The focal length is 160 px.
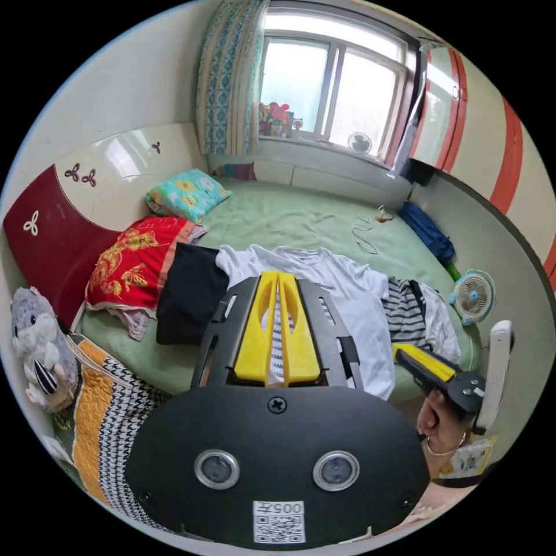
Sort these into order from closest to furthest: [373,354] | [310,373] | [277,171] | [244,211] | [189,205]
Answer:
[310,373]
[373,354]
[189,205]
[244,211]
[277,171]

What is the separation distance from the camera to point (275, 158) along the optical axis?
1.37m

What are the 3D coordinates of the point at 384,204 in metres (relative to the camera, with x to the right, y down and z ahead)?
(1.240, -0.907, 1.581)

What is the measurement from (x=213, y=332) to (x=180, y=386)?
533mm

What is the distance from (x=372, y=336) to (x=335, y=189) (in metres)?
1.59

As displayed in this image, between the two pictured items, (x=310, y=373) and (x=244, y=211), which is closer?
(x=310, y=373)

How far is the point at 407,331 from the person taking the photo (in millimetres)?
540

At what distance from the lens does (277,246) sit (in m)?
0.83

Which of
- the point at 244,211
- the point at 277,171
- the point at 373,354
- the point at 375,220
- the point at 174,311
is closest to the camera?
the point at 174,311

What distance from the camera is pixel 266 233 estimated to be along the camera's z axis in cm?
91.3

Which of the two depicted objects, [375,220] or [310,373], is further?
[375,220]

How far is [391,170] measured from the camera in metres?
1.14

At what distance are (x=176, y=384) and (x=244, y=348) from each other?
548 mm

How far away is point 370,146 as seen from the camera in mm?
1220

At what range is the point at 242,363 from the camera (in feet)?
0.21

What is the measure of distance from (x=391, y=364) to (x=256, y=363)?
64.8 cm

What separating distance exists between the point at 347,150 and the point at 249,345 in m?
1.93

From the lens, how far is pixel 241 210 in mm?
1075

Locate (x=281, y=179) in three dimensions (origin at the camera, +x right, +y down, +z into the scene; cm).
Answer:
(1.2, -107.6, 153.1)

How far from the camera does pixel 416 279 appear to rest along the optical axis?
2.666 feet

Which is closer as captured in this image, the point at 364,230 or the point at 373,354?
the point at 373,354

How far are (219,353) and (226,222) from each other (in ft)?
3.38

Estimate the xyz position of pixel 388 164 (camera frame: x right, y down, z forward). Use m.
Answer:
(1.214, -1.308, 1.311)
